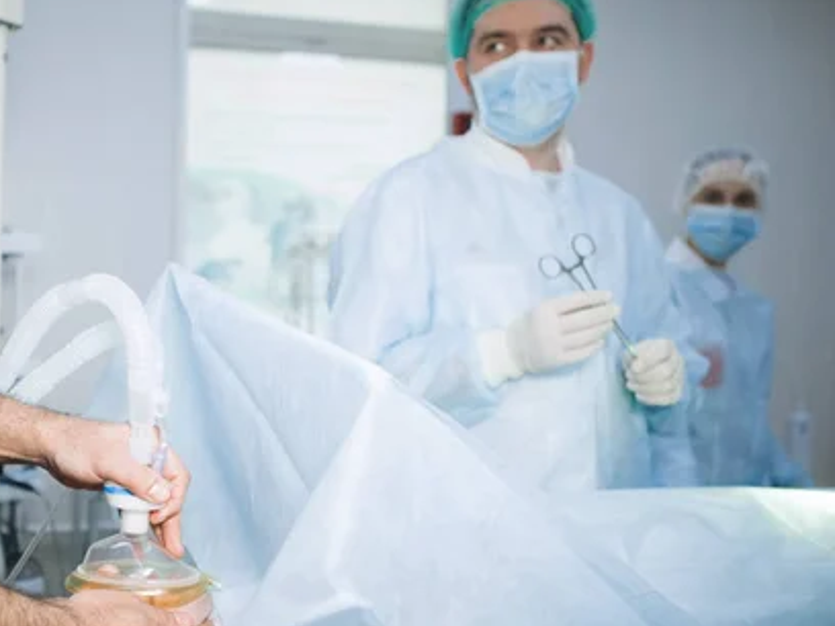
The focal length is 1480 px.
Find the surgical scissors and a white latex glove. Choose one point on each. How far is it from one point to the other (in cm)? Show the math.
Surgical scissors: pixel (580, 275), depth ≈ 191.3 cm
White latex glove: pixel (549, 336), depth ≈ 176.1 cm
Gap in the image plane ≈ 10.8 cm
Depth gap = 191.3 - 176.1 = 15.2 cm
Distance = √(gap in the image plane² + depth gap²) = √(10.8² + 15.2²) = 18.6 cm
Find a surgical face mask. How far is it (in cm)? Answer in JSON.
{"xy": [526, 97], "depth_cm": 193.9}
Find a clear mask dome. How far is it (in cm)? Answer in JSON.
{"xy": [138, 571], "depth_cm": 121.3}
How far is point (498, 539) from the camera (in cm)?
114.5
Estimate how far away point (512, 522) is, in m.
1.15
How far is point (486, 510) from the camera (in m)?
1.15
